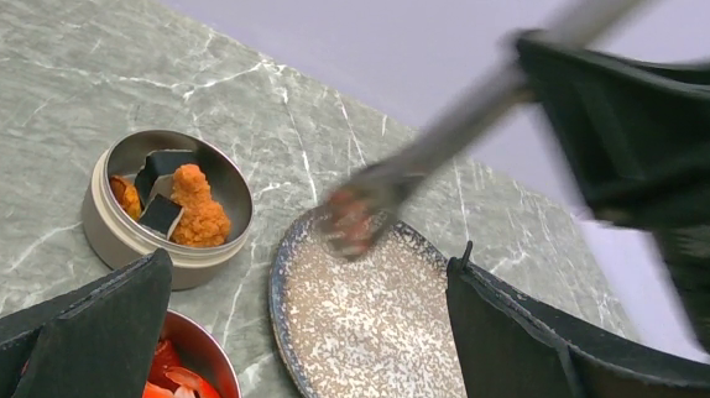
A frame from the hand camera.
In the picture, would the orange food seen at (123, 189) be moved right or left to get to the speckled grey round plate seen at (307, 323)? right
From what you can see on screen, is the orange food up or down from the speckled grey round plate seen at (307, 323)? up
